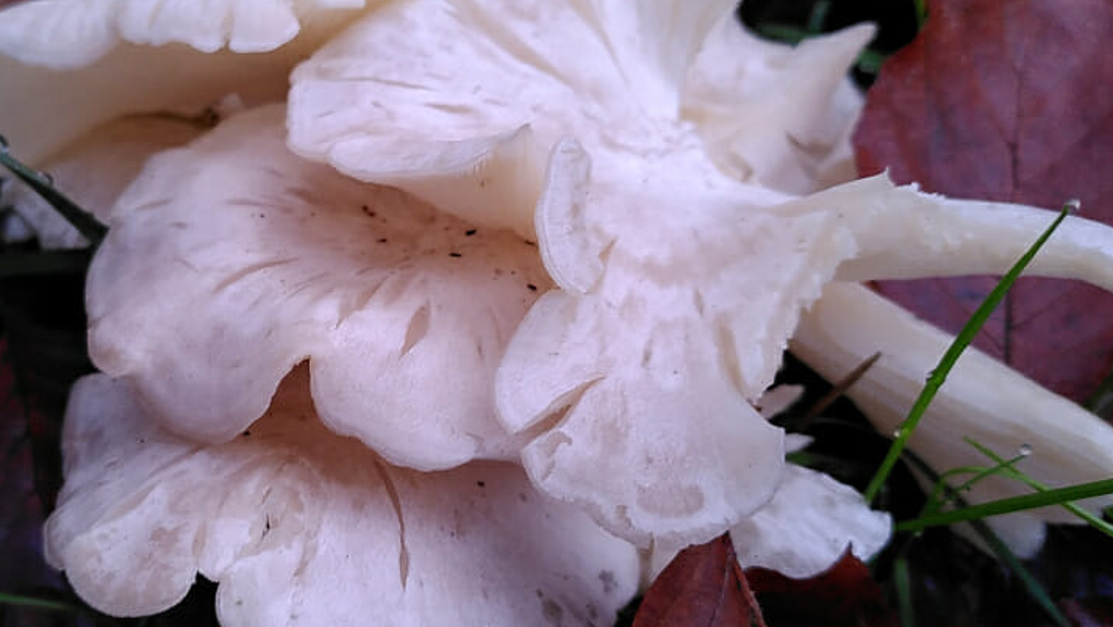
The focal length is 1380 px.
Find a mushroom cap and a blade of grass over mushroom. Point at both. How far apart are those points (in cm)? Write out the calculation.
Mushroom cap: at (333, 566), depth ≈ 18.1 cm
Blade of grass over mushroom: at (952, 358), depth ≈ 18.6 cm
Gap across the image ≈ 8.8 cm
Depth gap = 18.6 − 18.1 = 0.5 cm
Straight-line distance = √(gap across the image² + depth gap²) = √(8.8² + 0.5²) = 8.8 cm
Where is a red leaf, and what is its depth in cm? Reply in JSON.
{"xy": [1035, 138], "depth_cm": 23.0}
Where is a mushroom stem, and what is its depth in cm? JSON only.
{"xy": [1007, 236], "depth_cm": 18.1}
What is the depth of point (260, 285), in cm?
18.8
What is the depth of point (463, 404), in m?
0.177
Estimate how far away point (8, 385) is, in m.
0.231
